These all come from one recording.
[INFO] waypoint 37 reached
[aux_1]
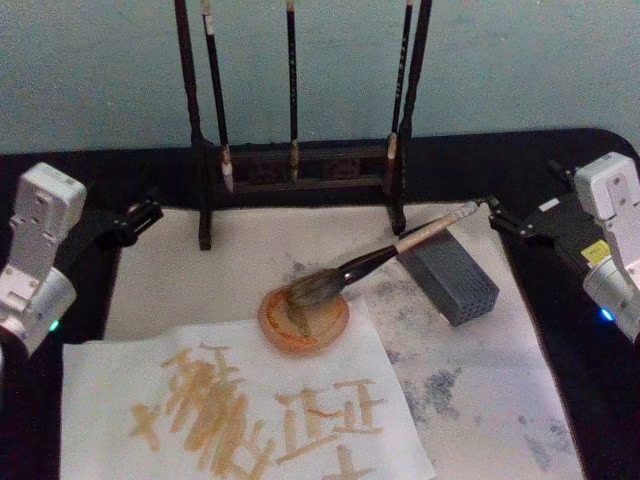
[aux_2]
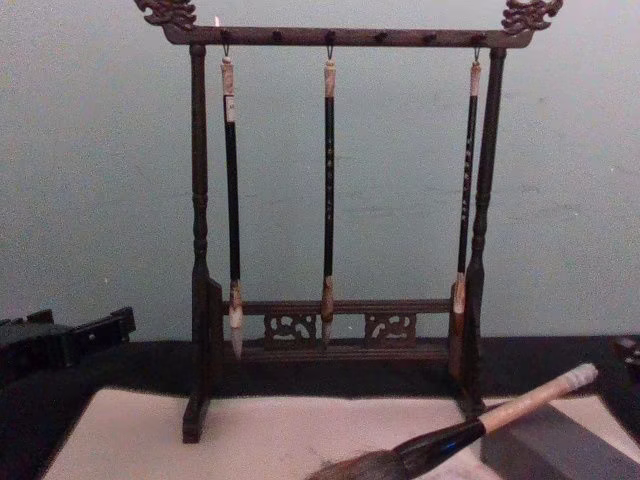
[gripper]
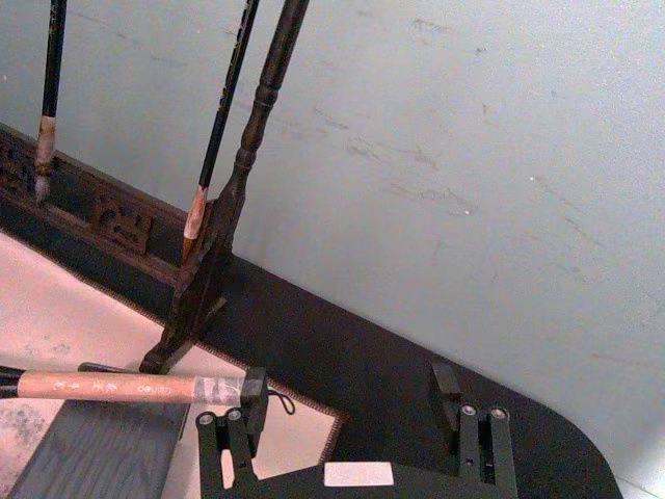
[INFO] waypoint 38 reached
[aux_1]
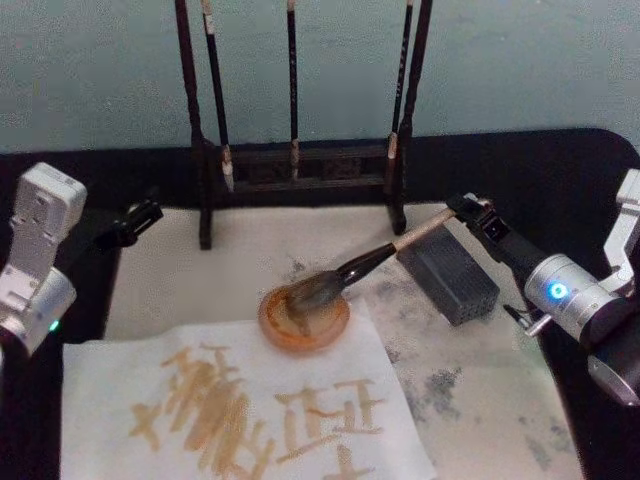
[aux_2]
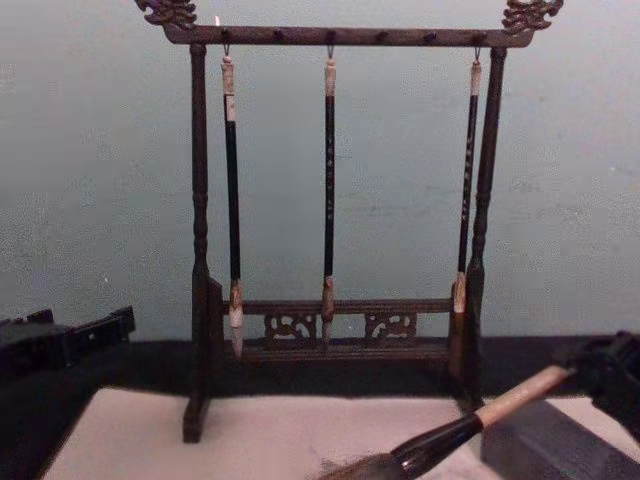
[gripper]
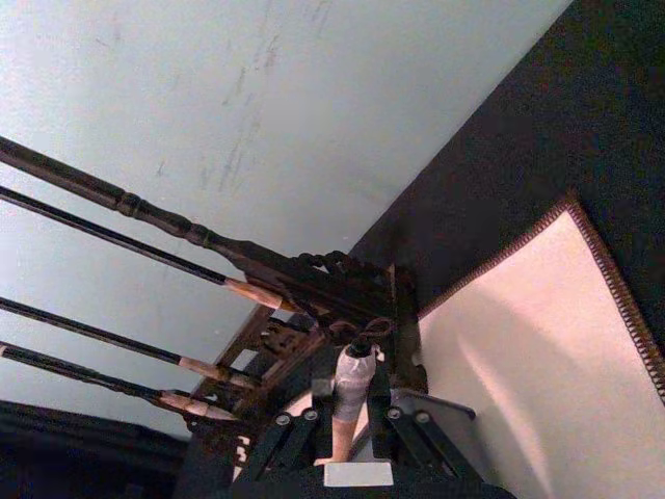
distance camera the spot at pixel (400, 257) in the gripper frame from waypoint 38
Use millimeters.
~359 mm
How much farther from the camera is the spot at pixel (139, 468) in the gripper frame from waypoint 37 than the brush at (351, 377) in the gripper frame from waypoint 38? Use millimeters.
43 mm
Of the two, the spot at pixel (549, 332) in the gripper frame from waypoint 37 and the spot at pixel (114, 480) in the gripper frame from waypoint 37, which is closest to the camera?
the spot at pixel (114, 480) in the gripper frame from waypoint 37
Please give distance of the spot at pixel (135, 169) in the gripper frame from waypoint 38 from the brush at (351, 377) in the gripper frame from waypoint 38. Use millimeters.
~362 mm
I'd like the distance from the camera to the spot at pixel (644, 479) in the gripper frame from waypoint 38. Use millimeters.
~139 mm
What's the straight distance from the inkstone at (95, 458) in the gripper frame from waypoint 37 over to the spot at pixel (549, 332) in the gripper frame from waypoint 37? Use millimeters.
~401 mm
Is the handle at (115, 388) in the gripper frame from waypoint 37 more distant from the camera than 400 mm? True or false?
false
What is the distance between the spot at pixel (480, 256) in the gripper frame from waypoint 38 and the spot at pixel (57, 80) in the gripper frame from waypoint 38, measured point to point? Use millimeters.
~373 mm
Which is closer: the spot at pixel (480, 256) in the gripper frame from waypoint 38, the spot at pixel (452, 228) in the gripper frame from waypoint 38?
the spot at pixel (480, 256) in the gripper frame from waypoint 38
